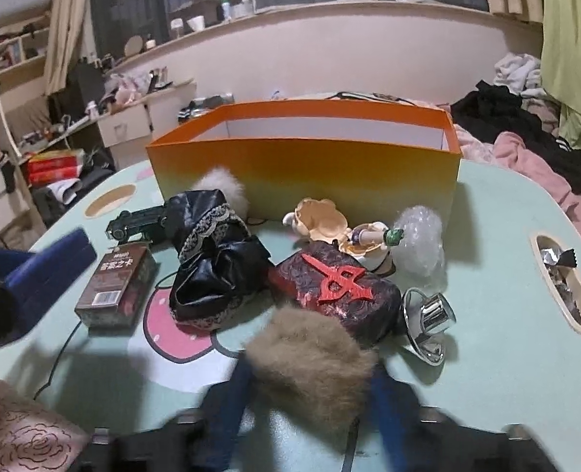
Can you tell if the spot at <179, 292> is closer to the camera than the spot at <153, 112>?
Yes.
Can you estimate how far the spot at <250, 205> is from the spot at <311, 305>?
4.6 inches.
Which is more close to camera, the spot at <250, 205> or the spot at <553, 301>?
The spot at <553, 301>.
